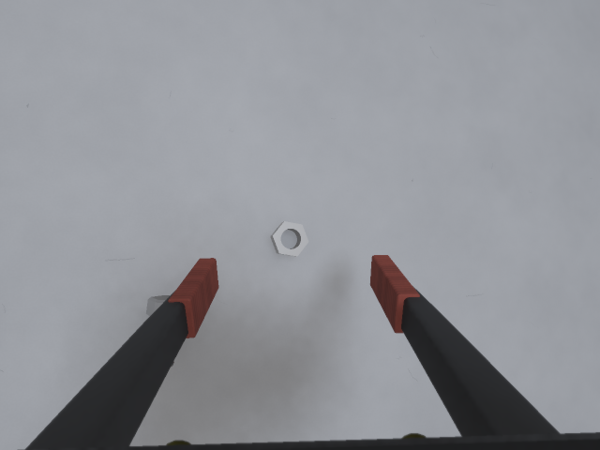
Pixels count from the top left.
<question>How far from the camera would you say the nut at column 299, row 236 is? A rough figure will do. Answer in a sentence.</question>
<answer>In this image, the depth of the nut at column 299, row 236 is roughly 18 cm.</answer>
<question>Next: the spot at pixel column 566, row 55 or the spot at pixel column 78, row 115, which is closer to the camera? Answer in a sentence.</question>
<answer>Of the spot at pixel column 566, row 55 and the spot at pixel column 78, row 115, the lower depth value goes to the spot at pixel column 78, row 115.</answer>
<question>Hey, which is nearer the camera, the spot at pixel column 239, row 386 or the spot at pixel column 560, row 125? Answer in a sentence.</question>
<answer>From the camera's viewpoint, the closer of the spot at pixel column 239, row 386 and the spot at pixel column 560, row 125 is the spot at pixel column 239, row 386.</answer>
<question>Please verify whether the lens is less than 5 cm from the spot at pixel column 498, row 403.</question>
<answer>No</answer>
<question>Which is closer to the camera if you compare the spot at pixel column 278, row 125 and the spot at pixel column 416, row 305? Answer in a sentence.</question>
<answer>Checking the spot at pixel column 278, row 125 against the spot at pixel column 416, row 305, the one with less depth is the spot at pixel column 416, row 305.</answer>
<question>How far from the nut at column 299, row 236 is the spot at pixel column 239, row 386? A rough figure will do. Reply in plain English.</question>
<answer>Straight-line distance, the spot at pixel column 239, row 386 to the nut at column 299, row 236: 9 cm.</answer>
